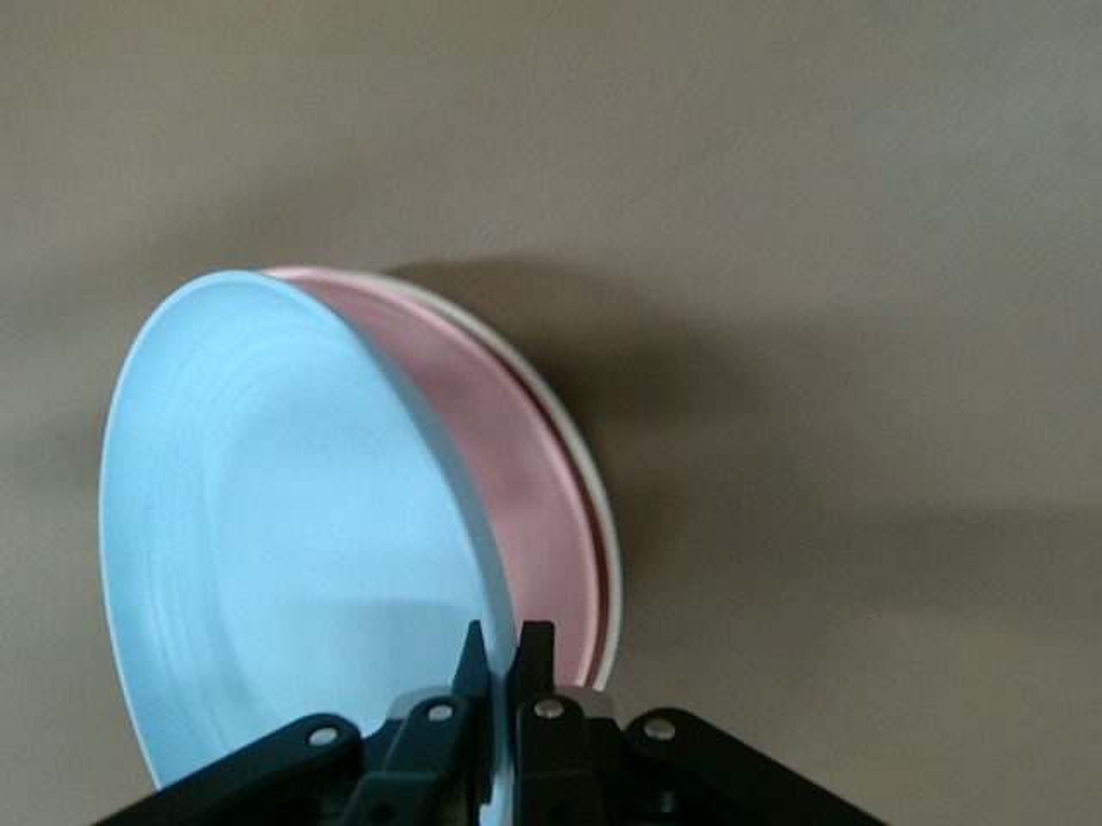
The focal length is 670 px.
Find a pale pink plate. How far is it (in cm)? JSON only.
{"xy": [517, 456], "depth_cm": 21.0}
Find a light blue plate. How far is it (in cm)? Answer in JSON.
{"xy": [295, 551], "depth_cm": 21.6}
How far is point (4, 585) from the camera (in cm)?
40.6
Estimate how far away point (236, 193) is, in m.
0.262
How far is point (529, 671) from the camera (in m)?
0.134
